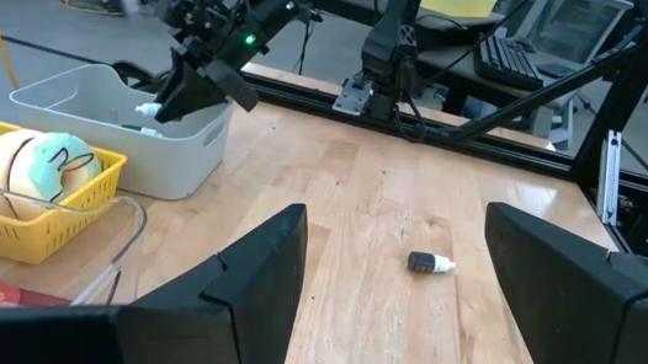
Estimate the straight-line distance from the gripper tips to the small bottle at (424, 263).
around 12.7 inches

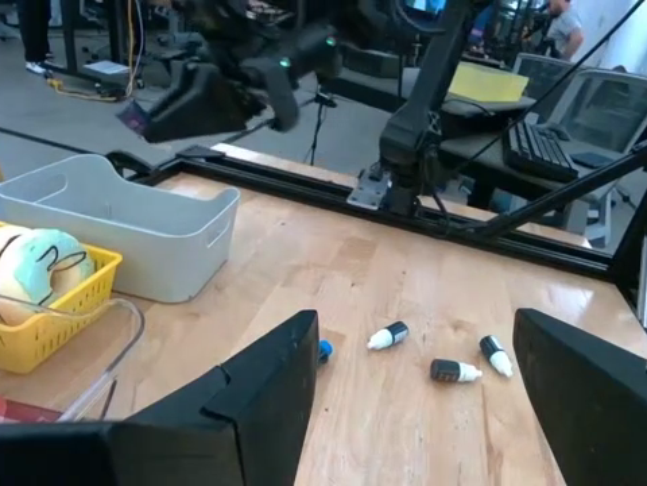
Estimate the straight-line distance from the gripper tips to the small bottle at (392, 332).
around 13.5 inches

